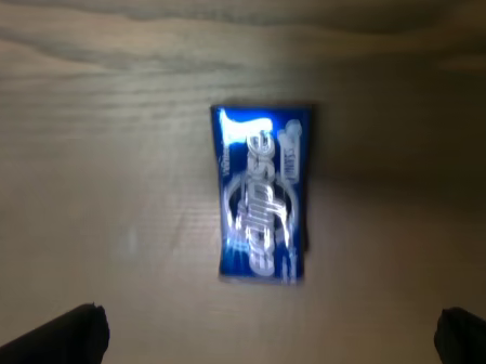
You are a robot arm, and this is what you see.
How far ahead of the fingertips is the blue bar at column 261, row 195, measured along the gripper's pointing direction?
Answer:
About 2 in.
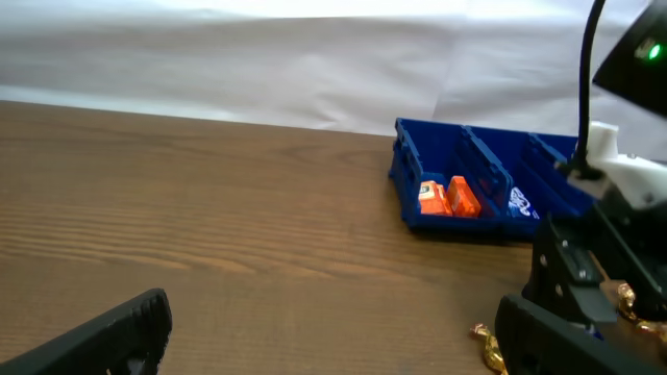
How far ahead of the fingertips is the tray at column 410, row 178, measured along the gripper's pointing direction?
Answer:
About 12 in.
